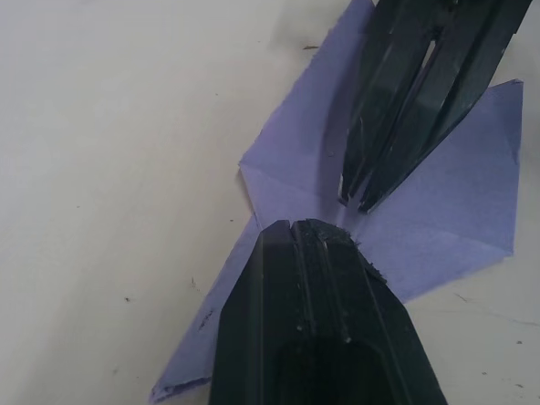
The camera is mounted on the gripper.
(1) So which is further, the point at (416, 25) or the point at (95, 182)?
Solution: The point at (95, 182).
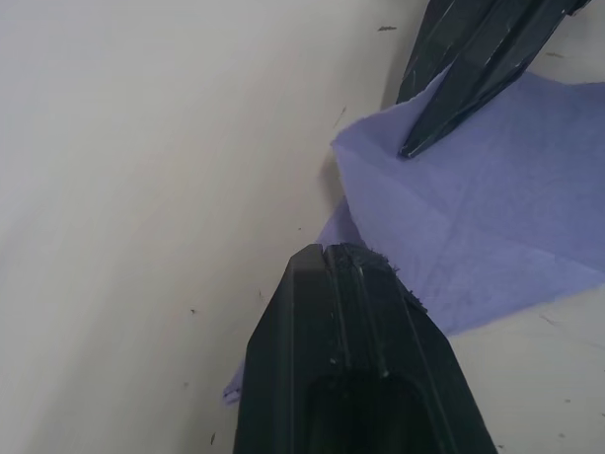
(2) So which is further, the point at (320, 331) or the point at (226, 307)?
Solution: The point at (226, 307).
